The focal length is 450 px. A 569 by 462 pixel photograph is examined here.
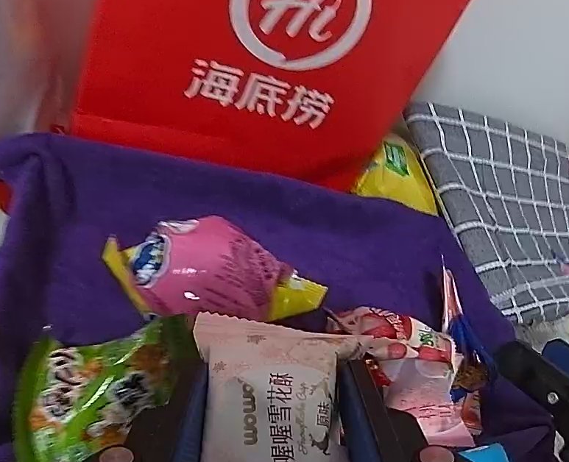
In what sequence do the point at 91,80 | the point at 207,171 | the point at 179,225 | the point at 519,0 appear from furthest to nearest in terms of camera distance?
the point at 519,0, the point at 207,171, the point at 91,80, the point at 179,225

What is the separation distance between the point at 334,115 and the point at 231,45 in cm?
9.1

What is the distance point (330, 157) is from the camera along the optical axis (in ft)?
1.099

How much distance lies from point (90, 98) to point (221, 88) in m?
0.081

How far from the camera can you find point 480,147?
0.449 meters

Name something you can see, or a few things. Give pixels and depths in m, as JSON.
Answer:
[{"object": "green crinkled snack bag", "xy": [84, 402], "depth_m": 0.141}, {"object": "purple fleece cloth", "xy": [47, 218], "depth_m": 0.230}]

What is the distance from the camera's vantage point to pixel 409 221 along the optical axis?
1.206 feet

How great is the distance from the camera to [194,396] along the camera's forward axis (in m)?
0.098

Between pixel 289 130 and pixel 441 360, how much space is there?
7.05 inches

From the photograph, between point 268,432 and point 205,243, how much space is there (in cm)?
11.3

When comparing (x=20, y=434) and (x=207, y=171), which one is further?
(x=207, y=171)

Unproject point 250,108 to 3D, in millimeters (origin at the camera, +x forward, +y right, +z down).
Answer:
(286, -22, -80)

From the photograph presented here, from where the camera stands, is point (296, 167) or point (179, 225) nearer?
point (179, 225)

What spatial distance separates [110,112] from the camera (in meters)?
0.262

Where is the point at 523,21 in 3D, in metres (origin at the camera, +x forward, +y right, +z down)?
(0.410, 0.262, -0.233)

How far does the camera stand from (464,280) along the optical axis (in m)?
0.345

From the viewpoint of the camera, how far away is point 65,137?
0.252 m

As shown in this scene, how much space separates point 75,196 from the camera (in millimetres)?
257
